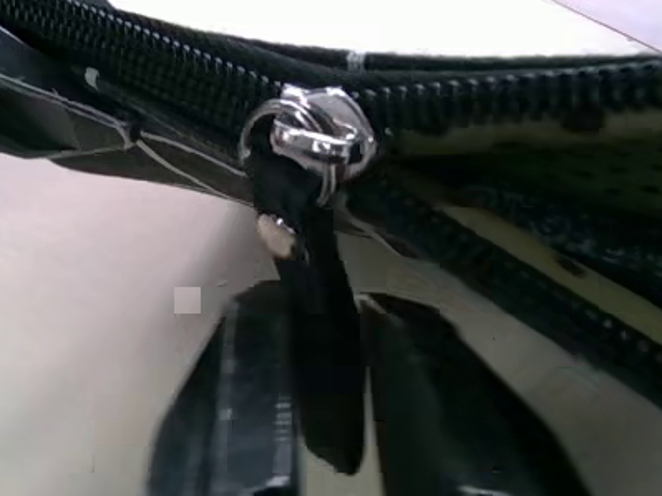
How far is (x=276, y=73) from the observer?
0.244 feet

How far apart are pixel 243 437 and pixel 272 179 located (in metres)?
0.029

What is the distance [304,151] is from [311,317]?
0.022 meters

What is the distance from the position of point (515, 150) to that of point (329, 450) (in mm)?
45

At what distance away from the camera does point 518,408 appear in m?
0.071

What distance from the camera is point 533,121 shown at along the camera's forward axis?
65mm

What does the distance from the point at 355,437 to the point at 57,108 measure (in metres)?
0.059

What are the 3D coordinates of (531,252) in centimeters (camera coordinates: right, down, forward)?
(2.2, 0.1, 7.3)

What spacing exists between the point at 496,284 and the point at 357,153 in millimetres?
21

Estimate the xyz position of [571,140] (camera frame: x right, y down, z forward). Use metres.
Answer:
(0.024, -0.011, 0.067)

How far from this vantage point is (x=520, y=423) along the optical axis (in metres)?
0.069

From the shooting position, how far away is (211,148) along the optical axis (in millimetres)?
81

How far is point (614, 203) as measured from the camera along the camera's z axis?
7.3 cm

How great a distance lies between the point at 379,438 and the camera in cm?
8.7

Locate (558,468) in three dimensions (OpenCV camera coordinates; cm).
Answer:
(2.2, 2.1, 6.6)

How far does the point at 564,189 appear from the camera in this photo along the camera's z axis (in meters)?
0.074

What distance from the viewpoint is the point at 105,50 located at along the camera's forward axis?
7.9 cm
